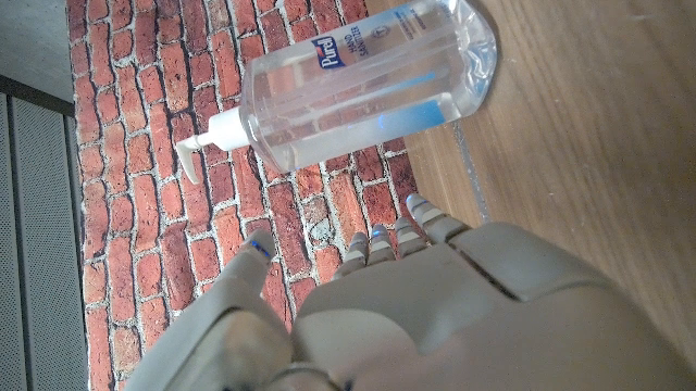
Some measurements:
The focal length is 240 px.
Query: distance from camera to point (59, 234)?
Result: about 42.0 inches
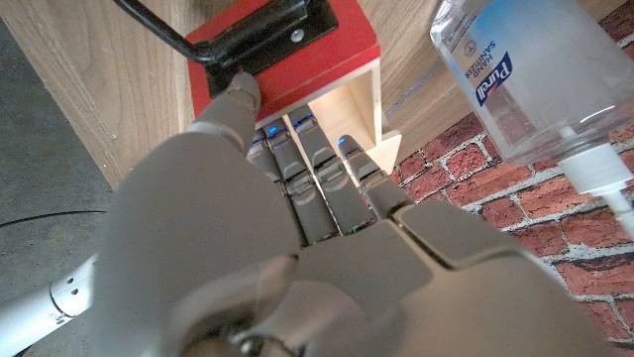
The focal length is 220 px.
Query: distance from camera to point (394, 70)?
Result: about 13.1 inches
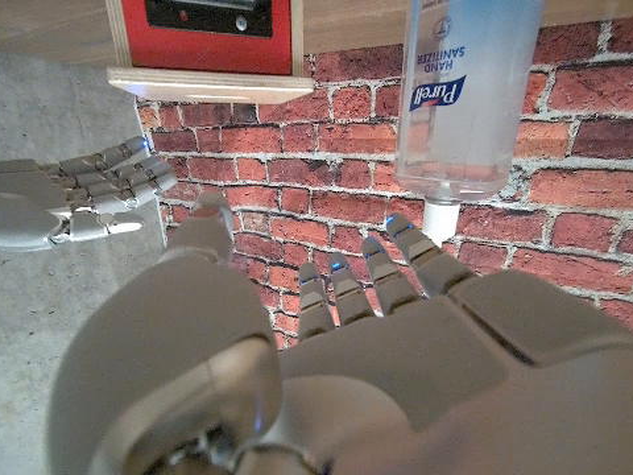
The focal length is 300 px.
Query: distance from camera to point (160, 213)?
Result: about 38.4 inches
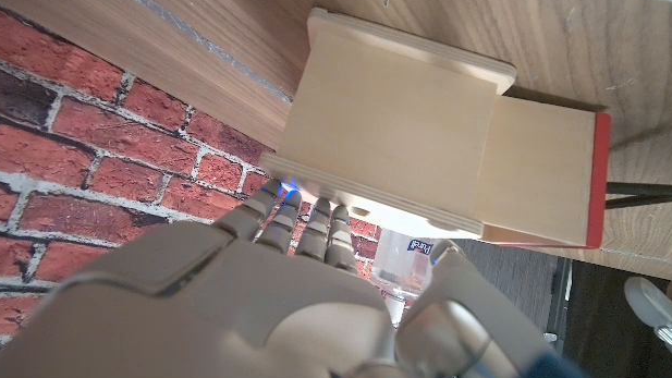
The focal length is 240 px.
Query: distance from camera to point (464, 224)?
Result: about 5.7 inches
